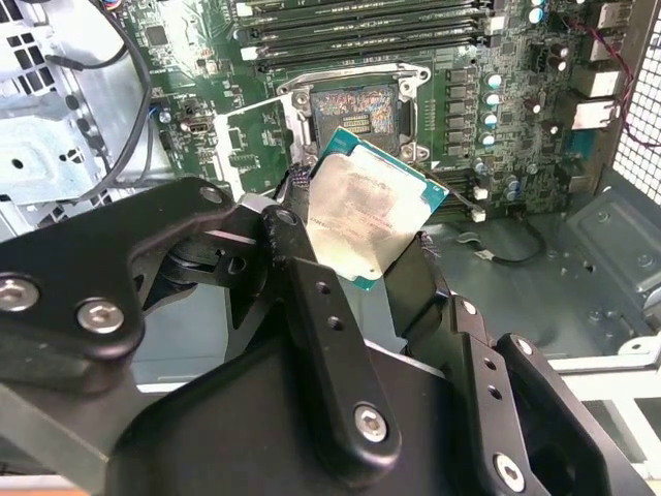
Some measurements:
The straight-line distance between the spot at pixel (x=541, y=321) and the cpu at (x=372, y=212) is 16.5 centimetres.
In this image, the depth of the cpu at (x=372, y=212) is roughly 14.3 centimetres.
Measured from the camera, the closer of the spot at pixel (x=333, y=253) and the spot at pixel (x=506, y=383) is the spot at pixel (x=506, y=383).
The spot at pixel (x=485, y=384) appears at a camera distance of 8.5 centimetres.
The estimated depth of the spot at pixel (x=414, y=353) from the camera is 11.8 centimetres.
